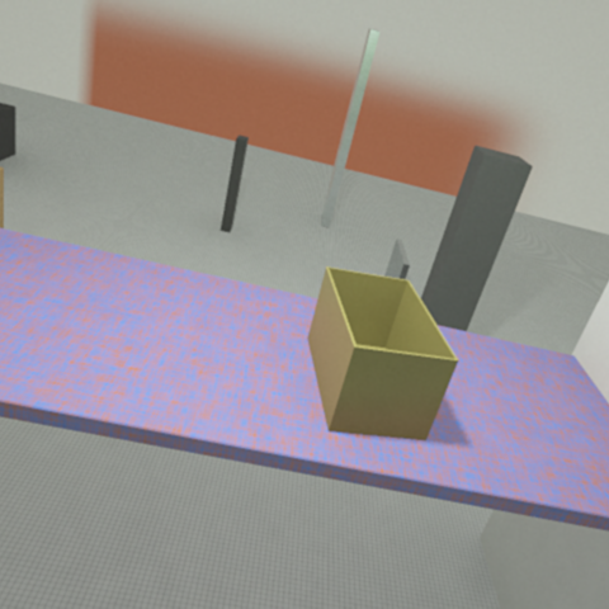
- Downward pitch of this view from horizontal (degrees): 26
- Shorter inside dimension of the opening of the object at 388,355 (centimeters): 16
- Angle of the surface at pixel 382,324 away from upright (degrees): 0
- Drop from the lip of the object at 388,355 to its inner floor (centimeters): 15
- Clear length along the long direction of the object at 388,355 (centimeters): 27
